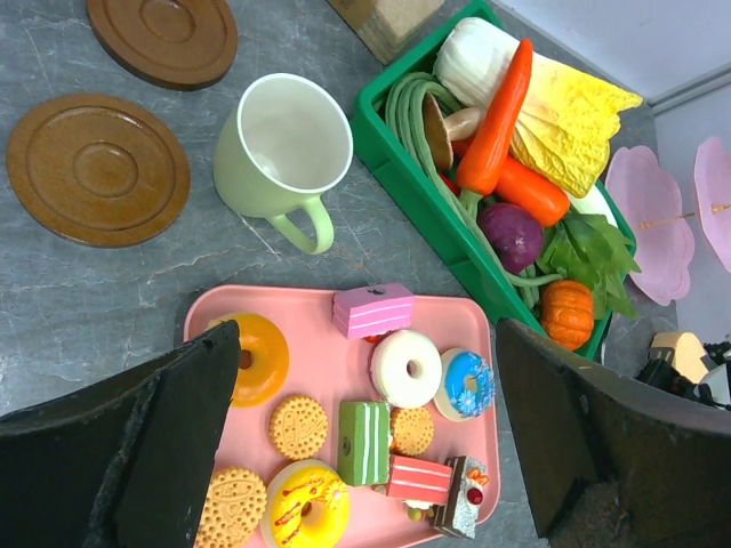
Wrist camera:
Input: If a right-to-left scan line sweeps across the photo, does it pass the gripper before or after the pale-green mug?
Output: before
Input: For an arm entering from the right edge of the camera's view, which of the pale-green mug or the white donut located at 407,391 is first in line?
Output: the white donut
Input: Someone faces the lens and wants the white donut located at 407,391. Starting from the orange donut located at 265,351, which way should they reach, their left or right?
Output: left
